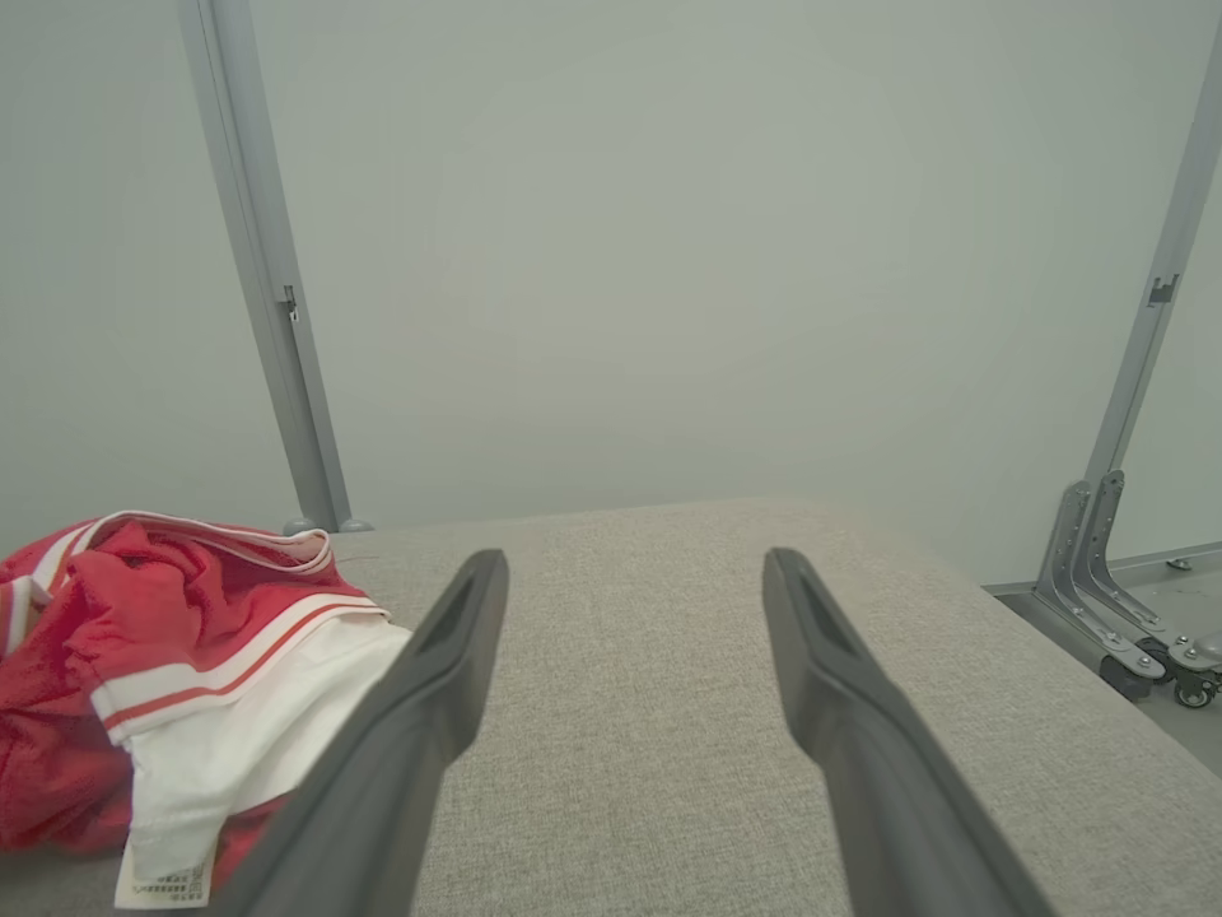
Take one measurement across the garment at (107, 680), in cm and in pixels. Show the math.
Actual span ≈ 11.2 cm
Endpoints: (105, 516), (111, 847)
Span in pixels = √((111 - 105)² + (847 - 516)²) = 331 px
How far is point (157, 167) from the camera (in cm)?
56.2
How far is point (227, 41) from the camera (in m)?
0.531
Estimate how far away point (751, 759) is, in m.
0.245
